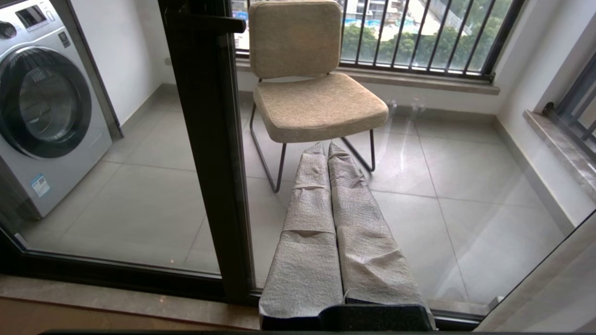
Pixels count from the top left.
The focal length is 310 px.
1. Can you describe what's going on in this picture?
The view looks through a dark-framed glass door onto a tiled balcony, with a padded beige chair by the railing and a front-loading washing machine on the left. Two long gripper fingers wrapped in grey material reach forward from the bottom of the picture. Beyond the railing there is greenery and what looks like a blue pool.
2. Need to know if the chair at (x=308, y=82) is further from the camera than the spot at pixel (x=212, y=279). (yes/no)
Yes
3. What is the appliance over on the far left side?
A front-loading washing machine
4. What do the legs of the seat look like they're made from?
They look like thin, dark metal rods.
